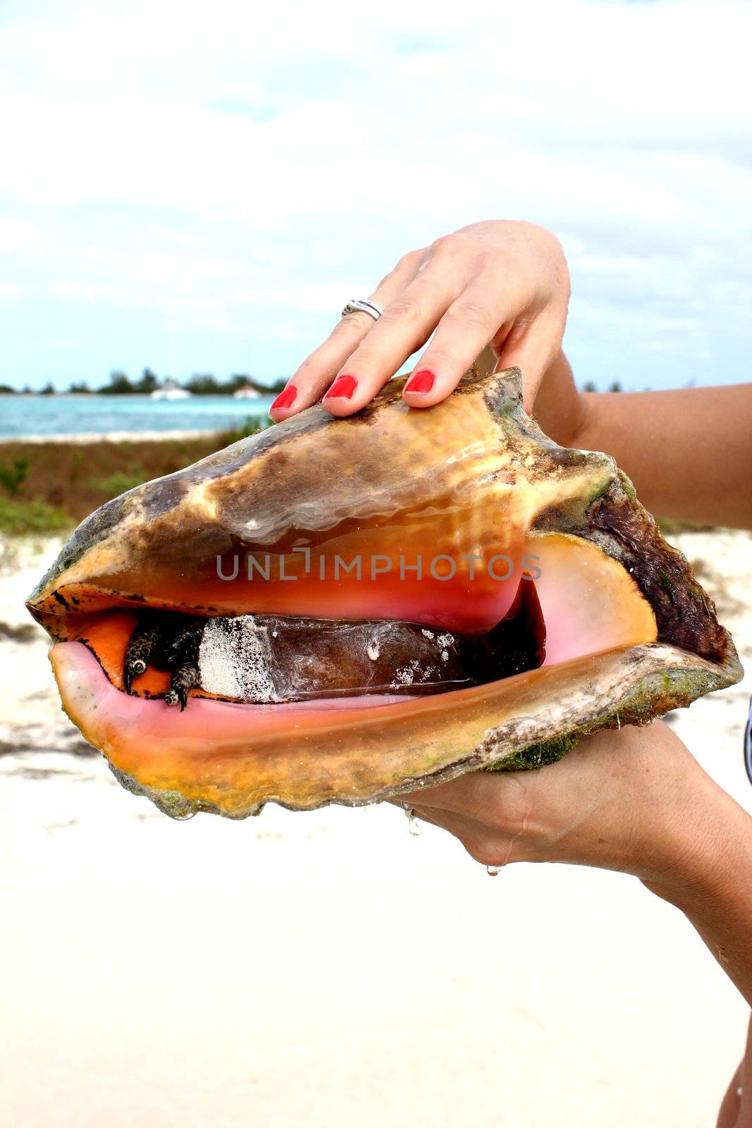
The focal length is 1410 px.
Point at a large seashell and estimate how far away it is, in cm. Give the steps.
Position in the image: (417, 572)
Opposite edges: (51, 651), (688, 567)
Span in the image = sqrt((688 - 51)**2 + (651 - 567)**2) = 643 px
Actual span ~ 21.5 cm
Distance = focal length * actual span / span in the image = 1410 * 21.5 / 643 = 47.1 cm
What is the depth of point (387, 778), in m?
0.426
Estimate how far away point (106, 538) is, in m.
0.471
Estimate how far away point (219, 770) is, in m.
0.439
